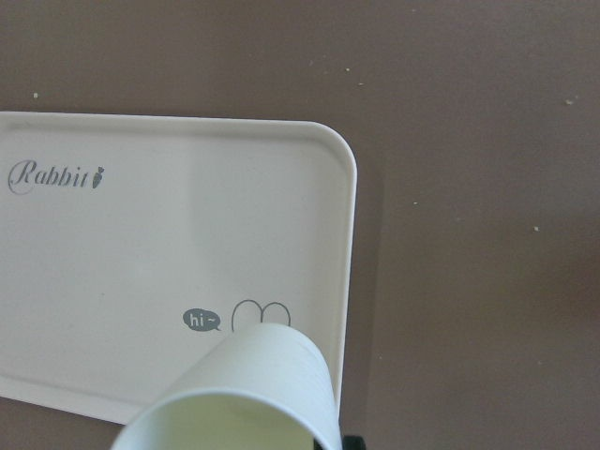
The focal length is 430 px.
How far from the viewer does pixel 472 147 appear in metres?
0.268

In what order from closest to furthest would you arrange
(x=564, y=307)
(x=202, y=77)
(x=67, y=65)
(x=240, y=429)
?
(x=240, y=429), (x=564, y=307), (x=202, y=77), (x=67, y=65)

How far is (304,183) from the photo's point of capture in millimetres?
291

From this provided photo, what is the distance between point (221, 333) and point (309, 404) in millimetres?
179

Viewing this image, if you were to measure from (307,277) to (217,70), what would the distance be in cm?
15.7

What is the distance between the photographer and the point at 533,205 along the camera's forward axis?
0.857 feet

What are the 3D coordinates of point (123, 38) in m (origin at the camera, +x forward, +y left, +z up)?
(0.320, 0.132, 0.137)

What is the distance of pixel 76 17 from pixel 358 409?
0.352 metres

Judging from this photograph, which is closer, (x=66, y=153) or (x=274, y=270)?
(x=274, y=270)

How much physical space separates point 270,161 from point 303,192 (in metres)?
0.031

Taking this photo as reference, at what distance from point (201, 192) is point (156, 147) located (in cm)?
4.8

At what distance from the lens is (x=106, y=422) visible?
1.081 ft

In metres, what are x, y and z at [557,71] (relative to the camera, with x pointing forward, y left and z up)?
(0.257, -0.152, 0.090)

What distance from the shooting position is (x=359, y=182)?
11.19 inches

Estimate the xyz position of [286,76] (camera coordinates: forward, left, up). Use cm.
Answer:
(29.3, 1.0, 10.0)

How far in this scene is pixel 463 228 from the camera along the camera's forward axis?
27.1 cm

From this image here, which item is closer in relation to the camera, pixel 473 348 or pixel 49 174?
pixel 473 348

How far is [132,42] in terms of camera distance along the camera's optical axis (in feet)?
1.044

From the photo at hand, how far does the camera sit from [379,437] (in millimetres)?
285

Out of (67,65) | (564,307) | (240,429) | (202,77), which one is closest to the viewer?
(240,429)

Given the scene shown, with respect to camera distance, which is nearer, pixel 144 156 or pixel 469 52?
pixel 469 52

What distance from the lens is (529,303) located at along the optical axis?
0.863 ft

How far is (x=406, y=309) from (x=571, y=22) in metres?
0.198
